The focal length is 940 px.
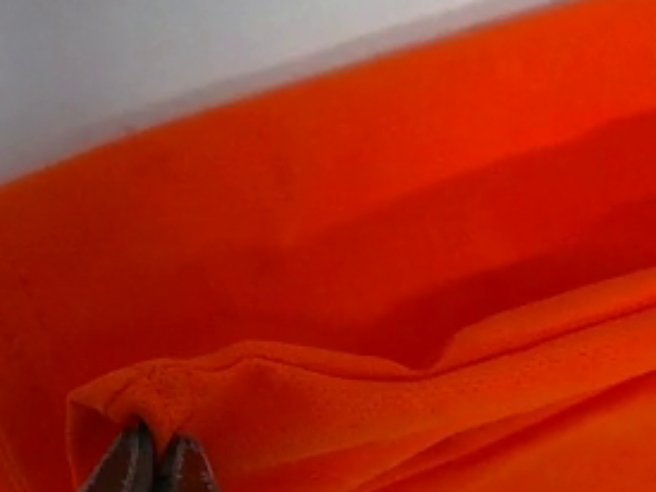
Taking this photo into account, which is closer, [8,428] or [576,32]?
[8,428]

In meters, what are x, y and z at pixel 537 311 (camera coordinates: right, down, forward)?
(0.045, 0.015, 0.208)

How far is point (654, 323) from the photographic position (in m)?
0.22

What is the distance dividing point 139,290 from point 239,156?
33 mm

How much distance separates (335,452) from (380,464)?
0.01 m

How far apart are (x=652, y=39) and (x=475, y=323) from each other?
7.3 cm

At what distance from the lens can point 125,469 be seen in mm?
118

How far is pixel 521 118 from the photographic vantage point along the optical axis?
21.0cm

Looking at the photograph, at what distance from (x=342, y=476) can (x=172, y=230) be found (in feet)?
0.20

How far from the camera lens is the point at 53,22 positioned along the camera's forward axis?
0.17 metres

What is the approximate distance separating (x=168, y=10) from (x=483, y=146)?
0.242ft

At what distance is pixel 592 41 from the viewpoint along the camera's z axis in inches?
8.36

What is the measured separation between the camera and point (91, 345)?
181 millimetres

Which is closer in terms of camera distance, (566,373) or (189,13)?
(189,13)

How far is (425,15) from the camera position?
197mm

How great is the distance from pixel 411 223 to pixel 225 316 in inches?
1.78

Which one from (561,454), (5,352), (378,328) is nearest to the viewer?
(5,352)

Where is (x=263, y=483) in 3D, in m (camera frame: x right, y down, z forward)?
(-0.013, 0.048, 0.184)

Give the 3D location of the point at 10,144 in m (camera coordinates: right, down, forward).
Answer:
(-0.058, -0.019, 0.169)

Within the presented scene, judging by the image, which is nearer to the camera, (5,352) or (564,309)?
(5,352)

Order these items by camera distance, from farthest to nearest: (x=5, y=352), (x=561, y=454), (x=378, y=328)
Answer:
1. (x=561, y=454)
2. (x=378, y=328)
3. (x=5, y=352)

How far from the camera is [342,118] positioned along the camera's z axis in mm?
193

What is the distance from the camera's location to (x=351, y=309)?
0.20 meters
